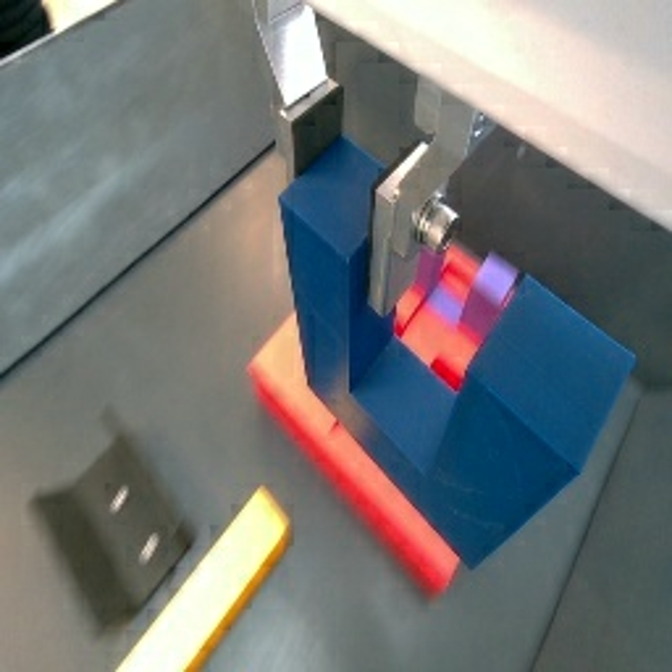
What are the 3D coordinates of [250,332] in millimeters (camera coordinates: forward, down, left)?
(487, -3, 92)

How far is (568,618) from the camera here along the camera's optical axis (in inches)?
13.61

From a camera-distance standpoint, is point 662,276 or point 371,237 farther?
point 662,276

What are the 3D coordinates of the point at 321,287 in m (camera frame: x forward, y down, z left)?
(0.137, -0.012, 0.002)

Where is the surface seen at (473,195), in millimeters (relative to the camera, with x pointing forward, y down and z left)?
(500, -129, -178)

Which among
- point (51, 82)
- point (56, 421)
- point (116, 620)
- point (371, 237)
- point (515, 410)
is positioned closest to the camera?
point (515, 410)

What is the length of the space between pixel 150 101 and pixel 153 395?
11.75 inches

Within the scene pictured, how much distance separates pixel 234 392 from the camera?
45.4cm

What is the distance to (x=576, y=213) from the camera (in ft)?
1.384

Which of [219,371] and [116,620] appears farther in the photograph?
[219,371]

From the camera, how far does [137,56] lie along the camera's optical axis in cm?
53.1

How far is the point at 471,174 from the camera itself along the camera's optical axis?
490 millimetres

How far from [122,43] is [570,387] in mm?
610

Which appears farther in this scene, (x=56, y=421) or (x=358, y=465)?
(x=56, y=421)

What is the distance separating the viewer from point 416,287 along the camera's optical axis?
17.39 inches

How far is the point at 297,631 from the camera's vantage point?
1.167 feet

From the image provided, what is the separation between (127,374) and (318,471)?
0.235 m

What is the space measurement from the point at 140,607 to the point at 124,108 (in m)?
0.443

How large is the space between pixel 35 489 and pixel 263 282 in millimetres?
292

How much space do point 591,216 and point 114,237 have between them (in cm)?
54.9

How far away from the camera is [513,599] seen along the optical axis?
0.366 m

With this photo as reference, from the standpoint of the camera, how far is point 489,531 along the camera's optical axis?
0.459 feet

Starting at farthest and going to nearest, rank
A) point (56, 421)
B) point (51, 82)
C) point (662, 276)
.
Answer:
point (51, 82) > point (56, 421) > point (662, 276)
